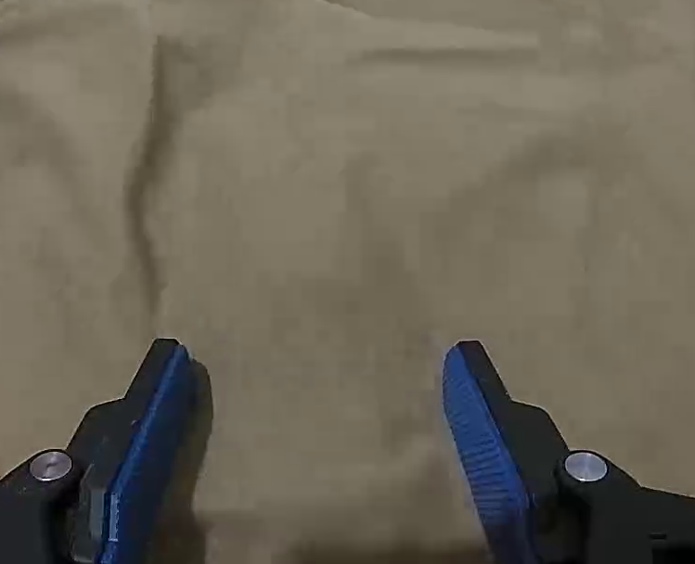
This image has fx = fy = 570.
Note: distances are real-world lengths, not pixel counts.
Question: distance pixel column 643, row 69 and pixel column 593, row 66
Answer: about 1.9 centimetres

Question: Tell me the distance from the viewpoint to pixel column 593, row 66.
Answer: about 15.9 centimetres

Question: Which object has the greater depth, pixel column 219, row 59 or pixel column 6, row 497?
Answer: pixel column 219, row 59

